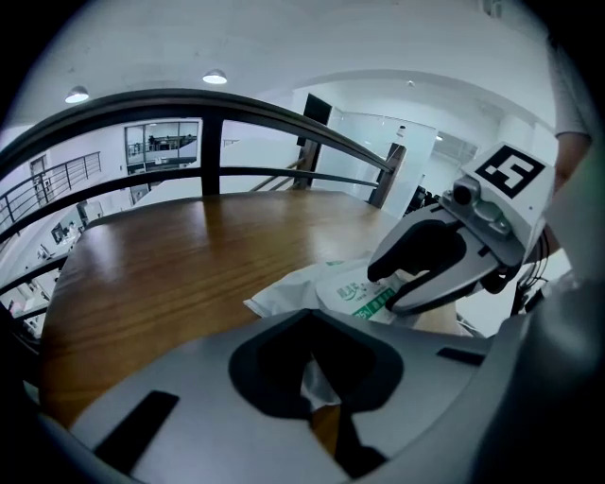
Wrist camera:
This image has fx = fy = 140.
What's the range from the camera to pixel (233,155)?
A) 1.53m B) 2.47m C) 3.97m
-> A
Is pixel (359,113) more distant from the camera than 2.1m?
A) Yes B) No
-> A
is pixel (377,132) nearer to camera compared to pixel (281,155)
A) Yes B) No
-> B
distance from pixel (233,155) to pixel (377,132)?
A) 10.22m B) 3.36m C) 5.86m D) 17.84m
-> B
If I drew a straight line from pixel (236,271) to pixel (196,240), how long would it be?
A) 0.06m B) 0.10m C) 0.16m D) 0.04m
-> B
